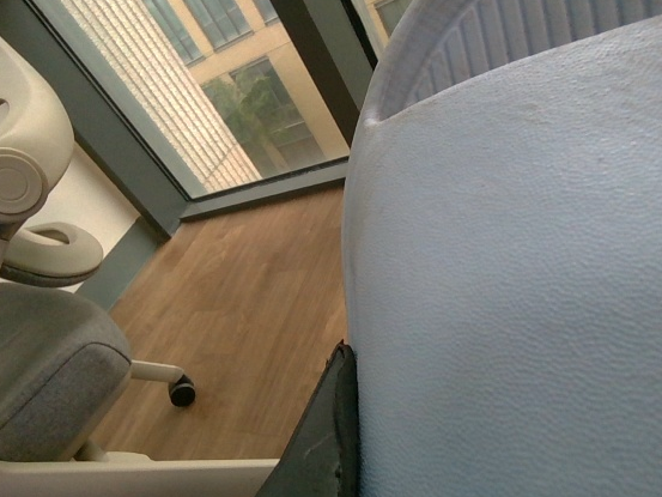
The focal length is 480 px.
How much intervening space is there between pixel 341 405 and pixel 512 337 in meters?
0.026

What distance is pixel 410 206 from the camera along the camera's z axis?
78 mm

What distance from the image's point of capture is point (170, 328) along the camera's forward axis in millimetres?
1232

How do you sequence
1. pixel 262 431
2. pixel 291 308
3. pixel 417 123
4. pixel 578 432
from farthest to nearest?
pixel 291 308
pixel 262 431
pixel 417 123
pixel 578 432

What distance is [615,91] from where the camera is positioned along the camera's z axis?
0.067 meters

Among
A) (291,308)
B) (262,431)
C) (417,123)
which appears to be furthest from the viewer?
(291,308)

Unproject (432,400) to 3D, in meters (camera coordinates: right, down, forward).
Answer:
(0.014, 0.021, 0.067)

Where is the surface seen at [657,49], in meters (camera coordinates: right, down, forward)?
(0.044, -0.027, 0.066)

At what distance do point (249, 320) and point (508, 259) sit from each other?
1050mm

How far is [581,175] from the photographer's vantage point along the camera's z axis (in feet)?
0.212

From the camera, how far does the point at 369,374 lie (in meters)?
0.077

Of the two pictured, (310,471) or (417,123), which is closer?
(310,471)

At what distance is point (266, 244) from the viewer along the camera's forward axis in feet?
4.314

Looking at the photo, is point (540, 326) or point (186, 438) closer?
point (540, 326)

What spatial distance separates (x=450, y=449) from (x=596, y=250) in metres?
0.032

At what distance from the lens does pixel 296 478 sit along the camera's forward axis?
0.061 meters

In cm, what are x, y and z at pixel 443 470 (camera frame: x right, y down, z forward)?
(1.5, 3.0, 6.4)

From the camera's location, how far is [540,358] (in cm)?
6.1

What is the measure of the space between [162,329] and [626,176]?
1.300 meters

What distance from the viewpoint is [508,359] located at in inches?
2.46

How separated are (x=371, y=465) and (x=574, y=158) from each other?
0.052 metres

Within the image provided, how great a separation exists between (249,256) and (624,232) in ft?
4.199
